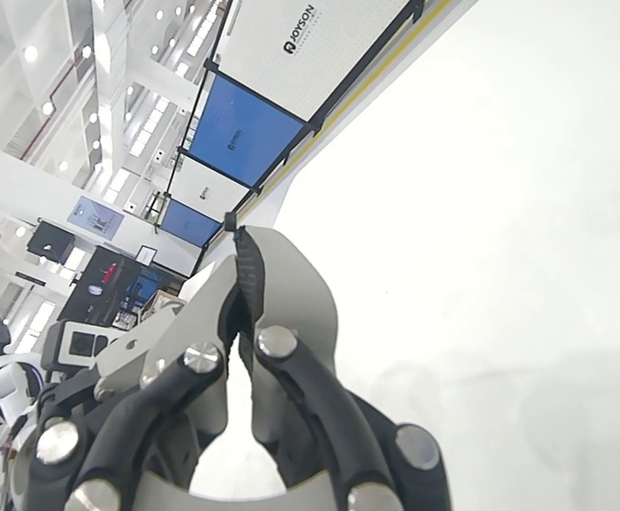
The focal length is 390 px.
Question: how far past pixel x=535, y=19 is pixel x=346, y=161, depth-wise
Answer in a sentence.
Answer: Pixel x=346, y=161 is more remote from the camera than pixel x=535, y=19 by 215 mm.

Question: Which is further off, pixel x=355, y=35 or pixel x=327, y=428? Answer in a sentence.
Answer: Of pixel x=355, y=35 and pixel x=327, y=428, the one with the larger depth is pixel x=355, y=35.

Question: From the camera, how far is pixel x=576, y=151? Answer in a sentence.
Answer: Pixel x=576, y=151 lies at roughly 219 mm from the camera.

Question: camera to pixel x=445, y=403 distance pls
Answer in a sentence.
Answer: In camera coordinates, pixel x=445, y=403 has a depth of 212 mm.

Question: Say the depth of pixel x=47, y=146. Answer in a sentence.
Answer: The scene depth at pixel x=47, y=146 is 5590 mm.

